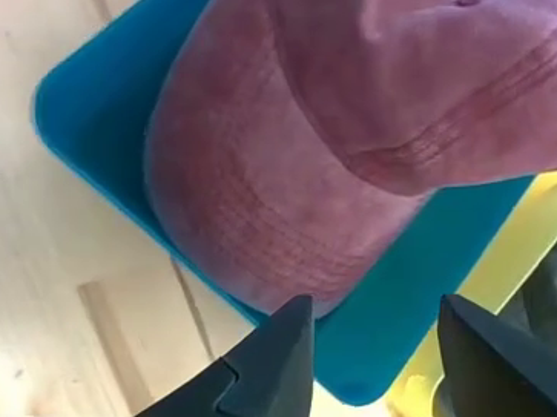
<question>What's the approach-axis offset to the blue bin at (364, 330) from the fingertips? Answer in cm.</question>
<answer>12.0 cm.</answer>
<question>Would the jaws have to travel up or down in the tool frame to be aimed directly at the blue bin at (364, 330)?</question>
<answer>Down.</answer>
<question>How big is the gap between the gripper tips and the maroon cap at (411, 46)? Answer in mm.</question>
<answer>105 mm.</answer>
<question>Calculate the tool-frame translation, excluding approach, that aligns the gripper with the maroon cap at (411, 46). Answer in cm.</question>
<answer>Right 1.3 cm, then up 5.8 cm.</answer>
